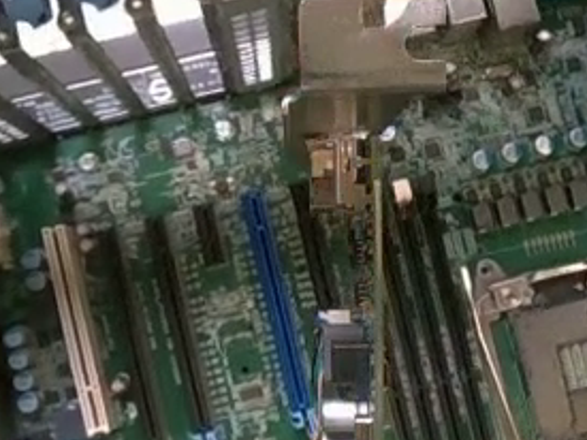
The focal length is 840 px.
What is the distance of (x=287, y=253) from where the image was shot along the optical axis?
350 mm

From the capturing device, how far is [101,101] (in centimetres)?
32.3

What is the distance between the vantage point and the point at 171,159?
14.01 inches

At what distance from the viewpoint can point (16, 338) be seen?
1.106ft

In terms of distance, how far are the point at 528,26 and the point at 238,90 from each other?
118 millimetres

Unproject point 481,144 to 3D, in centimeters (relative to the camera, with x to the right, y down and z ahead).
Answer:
(7.8, -3.1, 35.5)

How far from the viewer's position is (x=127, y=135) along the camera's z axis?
0.36 meters

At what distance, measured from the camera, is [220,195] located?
35.3 cm

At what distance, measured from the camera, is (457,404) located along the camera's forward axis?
34.2 cm

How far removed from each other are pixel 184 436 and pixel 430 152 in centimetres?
15.6

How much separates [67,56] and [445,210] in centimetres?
16.6

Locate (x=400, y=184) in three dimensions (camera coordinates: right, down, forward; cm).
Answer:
(4.2, -1.4, 33.5)

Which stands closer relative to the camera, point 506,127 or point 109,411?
point 109,411

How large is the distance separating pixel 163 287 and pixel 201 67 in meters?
0.09

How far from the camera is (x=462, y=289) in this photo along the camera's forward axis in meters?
0.35

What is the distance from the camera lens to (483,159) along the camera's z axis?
1.136ft

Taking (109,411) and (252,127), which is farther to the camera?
(252,127)

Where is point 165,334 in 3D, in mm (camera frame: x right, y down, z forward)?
(-53, 48, 346)

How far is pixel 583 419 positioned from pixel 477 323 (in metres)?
0.06

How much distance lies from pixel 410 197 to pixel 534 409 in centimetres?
10.1
